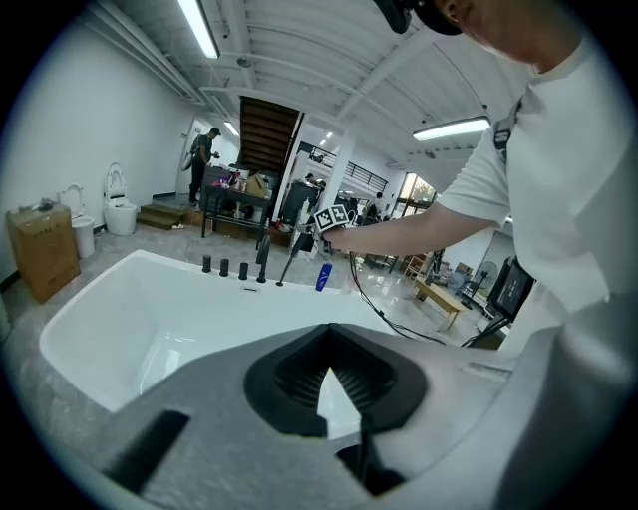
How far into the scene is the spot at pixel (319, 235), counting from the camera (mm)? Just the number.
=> 503
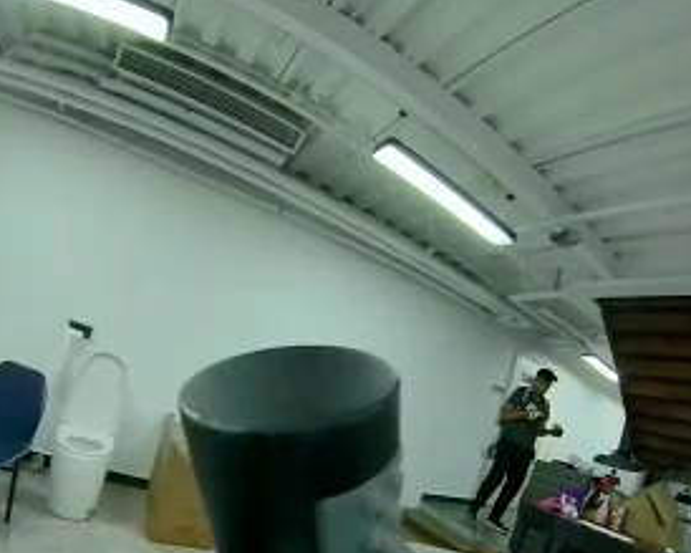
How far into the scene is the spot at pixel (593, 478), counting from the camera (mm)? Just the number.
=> 2461
